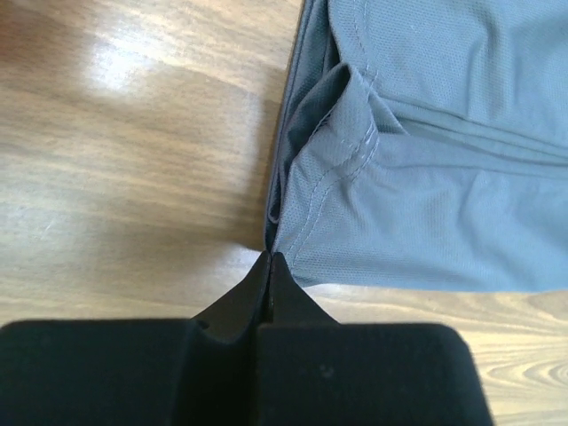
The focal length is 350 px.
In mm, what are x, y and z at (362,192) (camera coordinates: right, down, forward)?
(39, -13, 176)

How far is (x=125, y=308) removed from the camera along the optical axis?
158 mm

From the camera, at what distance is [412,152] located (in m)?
0.179

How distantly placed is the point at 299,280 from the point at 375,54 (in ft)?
0.382

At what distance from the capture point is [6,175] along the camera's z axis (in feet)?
0.422

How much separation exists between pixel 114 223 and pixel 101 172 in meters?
0.022

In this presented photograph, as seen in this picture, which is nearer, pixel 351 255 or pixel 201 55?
pixel 201 55

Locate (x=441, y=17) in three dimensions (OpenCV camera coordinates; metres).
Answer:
(0.075, -0.096, 0.165)

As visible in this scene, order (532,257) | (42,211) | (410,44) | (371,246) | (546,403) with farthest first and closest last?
(546,403)
(532,257)
(371,246)
(410,44)
(42,211)

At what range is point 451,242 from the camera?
20.8 centimetres

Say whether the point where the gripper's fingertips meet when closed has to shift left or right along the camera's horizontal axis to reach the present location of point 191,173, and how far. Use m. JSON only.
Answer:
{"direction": "left", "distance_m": 0.035}

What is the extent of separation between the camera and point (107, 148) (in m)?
0.137

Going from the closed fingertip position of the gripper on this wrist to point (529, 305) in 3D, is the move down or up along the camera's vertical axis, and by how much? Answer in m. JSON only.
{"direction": "down", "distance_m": 0.050}

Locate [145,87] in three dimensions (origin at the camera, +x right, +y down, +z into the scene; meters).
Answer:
(-0.055, -0.051, 0.136)

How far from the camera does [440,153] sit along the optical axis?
18.6cm

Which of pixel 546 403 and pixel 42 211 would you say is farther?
pixel 546 403

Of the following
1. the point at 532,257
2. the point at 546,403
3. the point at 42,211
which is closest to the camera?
the point at 42,211

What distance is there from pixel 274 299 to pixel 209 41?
0.351 ft

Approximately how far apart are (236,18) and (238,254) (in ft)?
0.338

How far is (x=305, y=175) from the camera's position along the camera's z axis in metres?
0.161

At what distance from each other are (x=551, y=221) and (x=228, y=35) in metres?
0.239

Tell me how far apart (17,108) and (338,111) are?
0.123 metres

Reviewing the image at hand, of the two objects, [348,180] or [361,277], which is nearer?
[348,180]

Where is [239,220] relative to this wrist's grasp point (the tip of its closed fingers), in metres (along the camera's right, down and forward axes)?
(-0.016, -0.017, 0.016)

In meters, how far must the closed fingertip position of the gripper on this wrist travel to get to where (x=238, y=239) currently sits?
0.026

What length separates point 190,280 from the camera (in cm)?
16.5

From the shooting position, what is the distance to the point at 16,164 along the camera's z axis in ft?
0.422
